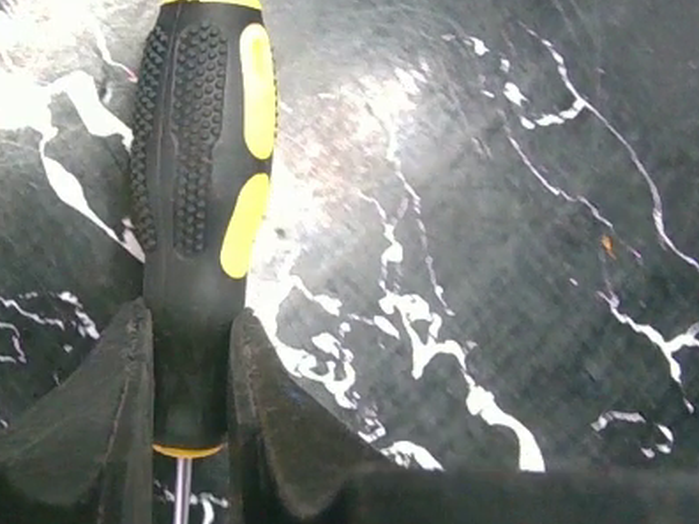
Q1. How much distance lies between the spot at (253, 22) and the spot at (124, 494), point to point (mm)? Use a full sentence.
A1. The estimated distance from the spot at (124, 494) to the spot at (253, 22) is 84 millimeters.

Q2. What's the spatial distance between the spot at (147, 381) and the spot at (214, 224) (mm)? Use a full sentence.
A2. Between the spot at (147, 381) and the spot at (214, 224), the distance is 33 millimeters.

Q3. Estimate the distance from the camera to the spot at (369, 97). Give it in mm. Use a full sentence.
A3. The estimated depth of the spot at (369, 97) from the camera is 164 millimeters.

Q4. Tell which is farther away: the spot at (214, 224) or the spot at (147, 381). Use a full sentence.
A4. Between the spot at (147, 381) and the spot at (214, 224), the one that lies farther from the camera is the spot at (214, 224).

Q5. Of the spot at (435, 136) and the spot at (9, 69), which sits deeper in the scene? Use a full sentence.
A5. Ranking the spot at (435, 136) and the spot at (9, 69) by depth, the farther comes out as the spot at (435, 136).

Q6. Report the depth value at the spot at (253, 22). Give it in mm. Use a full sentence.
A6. From the lens, the spot at (253, 22) is about 127 millimeters away.

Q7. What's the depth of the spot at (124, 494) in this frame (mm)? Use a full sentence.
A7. The spot at (124, 494) lies at roughly 71 millimeters from the camera.

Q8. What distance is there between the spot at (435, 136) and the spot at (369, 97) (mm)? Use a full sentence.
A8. The estimated distance from the spot at (369, 97) to the spot at (435, 136) is 17 millimeters.

